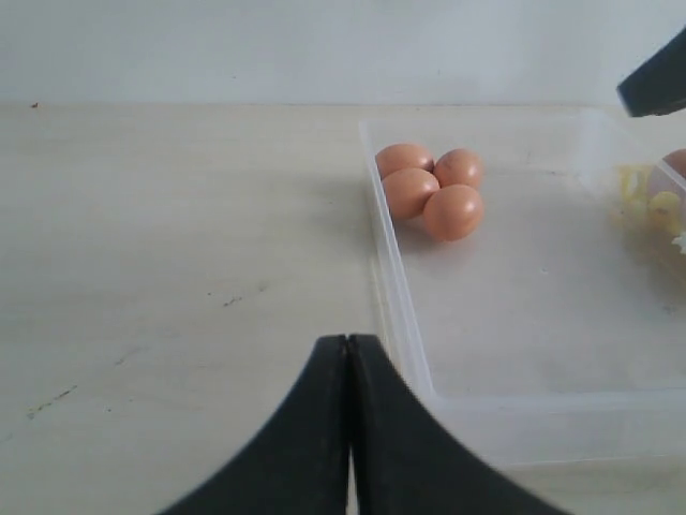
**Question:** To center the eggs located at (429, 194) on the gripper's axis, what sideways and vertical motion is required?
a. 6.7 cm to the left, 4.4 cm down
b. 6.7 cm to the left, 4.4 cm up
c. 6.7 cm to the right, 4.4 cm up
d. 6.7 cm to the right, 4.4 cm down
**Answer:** d. 6.7 cm to the right, 4.4 cm down

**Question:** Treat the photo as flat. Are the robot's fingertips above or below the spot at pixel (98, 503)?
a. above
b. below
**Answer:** a. above

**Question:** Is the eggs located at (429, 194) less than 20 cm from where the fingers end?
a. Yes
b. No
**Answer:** b. No

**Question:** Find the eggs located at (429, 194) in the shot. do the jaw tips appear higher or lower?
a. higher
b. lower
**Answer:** b. lower

